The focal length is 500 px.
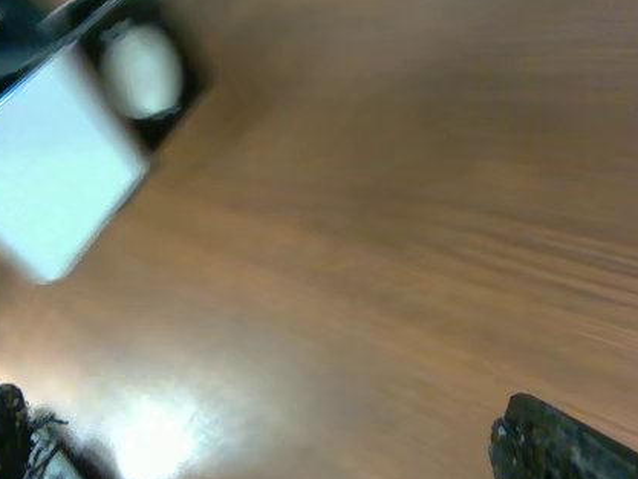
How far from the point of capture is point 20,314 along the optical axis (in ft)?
2.34

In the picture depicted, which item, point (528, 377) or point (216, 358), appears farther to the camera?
point (216, 358)

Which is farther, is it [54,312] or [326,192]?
[54,312]

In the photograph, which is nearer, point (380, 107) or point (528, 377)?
point (528, 377)

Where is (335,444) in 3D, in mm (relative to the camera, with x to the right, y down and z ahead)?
(12, 155, 379)

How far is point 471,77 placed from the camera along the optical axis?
43.9 cm

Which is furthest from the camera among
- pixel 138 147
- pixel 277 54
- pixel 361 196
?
pixel 277 54

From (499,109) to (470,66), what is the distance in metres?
0.06

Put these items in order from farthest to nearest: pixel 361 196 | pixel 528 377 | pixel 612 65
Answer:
pixel 361 196 → pixel 612 65 → pixel 528 377

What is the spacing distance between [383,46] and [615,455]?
49.3cm

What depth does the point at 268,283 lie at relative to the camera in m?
0.47

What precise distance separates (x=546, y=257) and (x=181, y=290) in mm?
360

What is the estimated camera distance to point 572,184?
36.1 cm

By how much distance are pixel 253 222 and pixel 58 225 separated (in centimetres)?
30.3

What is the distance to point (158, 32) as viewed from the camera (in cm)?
25.7

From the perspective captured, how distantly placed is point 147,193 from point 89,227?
17.12 inches

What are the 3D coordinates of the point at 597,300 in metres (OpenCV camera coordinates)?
(0.171, 0.038, 0.326)

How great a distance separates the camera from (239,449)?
16.61 inches

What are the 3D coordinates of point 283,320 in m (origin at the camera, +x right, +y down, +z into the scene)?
(-0.033, 0.073, 0.449)

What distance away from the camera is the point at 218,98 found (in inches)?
25.21

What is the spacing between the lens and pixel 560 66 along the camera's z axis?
39.9 centimetres

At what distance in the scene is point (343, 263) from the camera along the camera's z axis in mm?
437

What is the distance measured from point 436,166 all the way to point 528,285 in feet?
0.41
